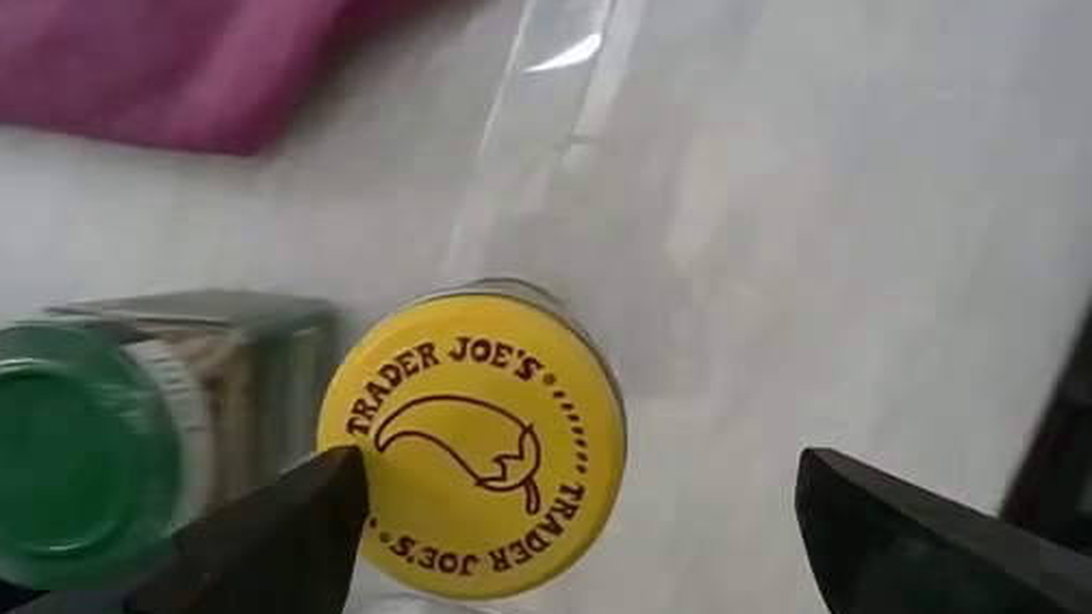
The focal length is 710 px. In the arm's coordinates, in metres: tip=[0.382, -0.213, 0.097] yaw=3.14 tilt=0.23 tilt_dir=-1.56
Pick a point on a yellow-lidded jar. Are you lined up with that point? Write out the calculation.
Yellow-lidded jar: at (472, 395)
Going straight down, the gripper lands at: (589, 484)
Offset right in the image: about -0.018 m
Offset up in the image: about 0.015 m
Image right, in the arm's axes = (cos(yaw), sin(yaw)) = (cos(3.14), sin(3.14)) = (-1.000, 0.002)
Image up, in the arm's axes = (-sin(yaw), cos(yaw)) = (-0.002, -1.000)
Move = offset right * image right + offset up * image up = -0.018 * (-1.000, 0.002) + 0.015 * (-0.002, -1.000) = (0.018, -0.015) m
New position = tip + move = (0.382, -0.213) + (0.018, -0.015) = (0.400, -0.228) m
Distance to move = sqrt(0.018^2 + (-0.015)^2) = 0.023 m
Lined up (within 0.02 m)? 0.023 >= 0.02, so no
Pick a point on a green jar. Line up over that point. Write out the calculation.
Green jar: at (116, 413)
Going straight down, the gripper lands at: (589, 484)
Offset right in the image: about -0.072 m
Offset up in the image: about 0.013 m
Image right, in the arm's axes = (cos(yaw), sin(yaw)) = (cos(3.14), sin(3.14)) = (-1.000, 0.002)
Image up, in the arm's axes = (-sin(yaw), cos(yaw)) = (-0.002, -1.000)
Move = offset right * image right + offset up * image up = -0.072 * (-1.000, 0.002) + 0.013 * (-0.002, -1.000) = (0.072, -0.013) m
New position = tip + move = (0.382, -0.213) + (0.072, -0.013) = (0.454, -0.226) m
Distance to move = sqrt(0.072^2 + (-0.013)^2) = 0.073 m
Lined up before the move (within 0.02 m)? 0.073 >= 0.02, so no
